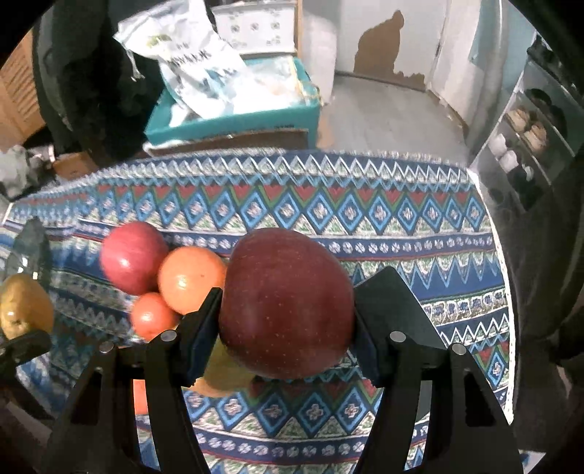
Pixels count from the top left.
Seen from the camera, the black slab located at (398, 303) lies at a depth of 8 in.
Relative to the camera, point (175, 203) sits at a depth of 10 in.
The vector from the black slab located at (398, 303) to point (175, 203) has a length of 11 in.
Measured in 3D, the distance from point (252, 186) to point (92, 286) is 9 in.
